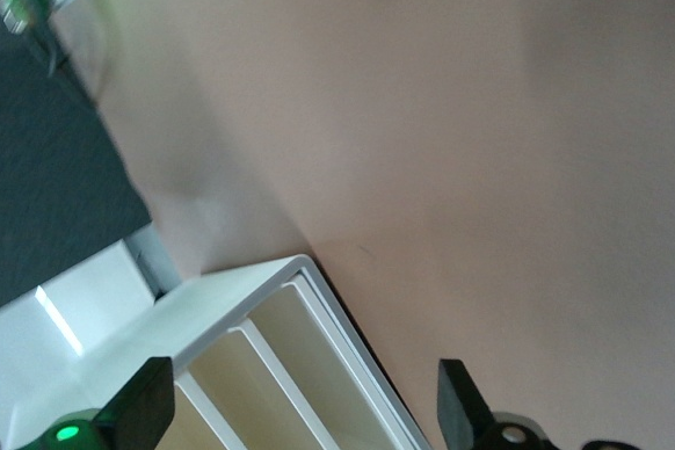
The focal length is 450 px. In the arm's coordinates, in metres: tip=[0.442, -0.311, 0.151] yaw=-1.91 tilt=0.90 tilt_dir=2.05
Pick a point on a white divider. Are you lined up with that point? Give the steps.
White divider: at (365, 432)
Where the gripper would land if lowered vertically: (494, 186)
Offset right in the image: about -0.065 m
Offset up in the image: about -0.379 m
Image right, in the arm's axes = (cos(yaw), sin(yaw)) = (cos(-1.91), sin(-1.91)) = (-0.333, -0.943)
Image up, in the arm's axes = (-sin(yaw), cos(yaw)) = (0.943, -0.333)
Move = offset right * image right + offset up * image up = -0.065 * (-0.333, -0.943) + (-0.379) * (0.943, -0.333) = (-0.336, 0.188) m
Target = tip + move = (0.442, -0.311) + (-0.336, 0.188) = (0.106, -0.123) m
Distance to move = sqrt((-0.336)^2 + 0.188^2) = 0.385 m
Lined up (within 0.02 m)? 0.385 >= 0.02, so no
